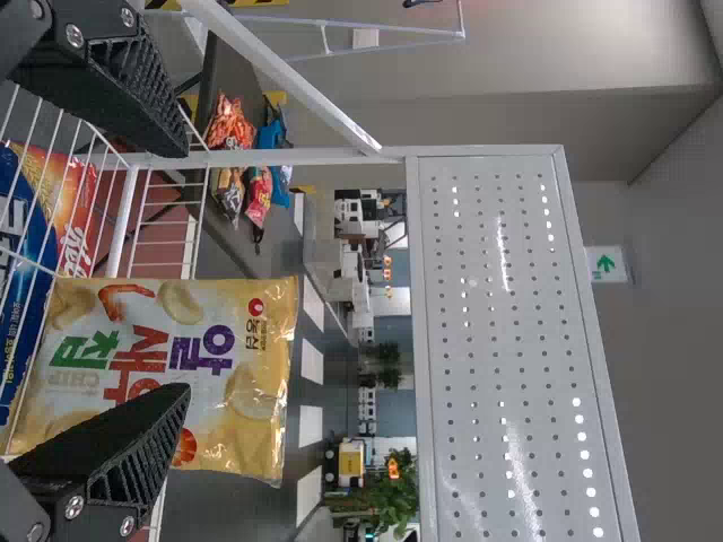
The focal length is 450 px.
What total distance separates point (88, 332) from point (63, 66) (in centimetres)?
36.3

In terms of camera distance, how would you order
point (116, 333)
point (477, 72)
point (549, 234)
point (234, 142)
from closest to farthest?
point (116, 333) → point (549, 234) → point (234, 142) → point (477, 72)

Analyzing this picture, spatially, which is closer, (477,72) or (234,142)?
(234,142)

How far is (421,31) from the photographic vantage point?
71.51 inches

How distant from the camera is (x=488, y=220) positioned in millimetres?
500

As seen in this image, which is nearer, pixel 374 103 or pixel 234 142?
pixel 234 142

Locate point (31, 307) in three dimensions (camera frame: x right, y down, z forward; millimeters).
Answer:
(-320, 38, 420)

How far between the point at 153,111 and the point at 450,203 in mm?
413

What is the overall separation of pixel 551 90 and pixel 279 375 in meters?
1.90

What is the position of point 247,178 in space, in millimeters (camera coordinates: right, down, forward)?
(-400, -302, 1500)

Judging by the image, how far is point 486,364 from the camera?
1.467 feet

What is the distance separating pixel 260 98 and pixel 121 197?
139.6 cm

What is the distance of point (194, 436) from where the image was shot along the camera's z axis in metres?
0.38

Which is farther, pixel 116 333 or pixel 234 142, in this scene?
pixel 234 142

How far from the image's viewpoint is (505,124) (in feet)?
6.79

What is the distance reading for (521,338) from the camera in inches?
17.86

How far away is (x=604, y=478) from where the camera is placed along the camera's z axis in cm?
40.6

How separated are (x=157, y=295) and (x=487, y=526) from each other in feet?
1.21

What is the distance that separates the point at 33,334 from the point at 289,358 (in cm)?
24.6

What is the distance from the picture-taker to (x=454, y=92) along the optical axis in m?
1.92

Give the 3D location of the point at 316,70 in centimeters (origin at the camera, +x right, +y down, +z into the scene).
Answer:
(-22.4, -89.5, 200.1)

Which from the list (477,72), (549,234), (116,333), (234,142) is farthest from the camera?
(477,72)

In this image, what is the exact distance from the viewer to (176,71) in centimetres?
203.5
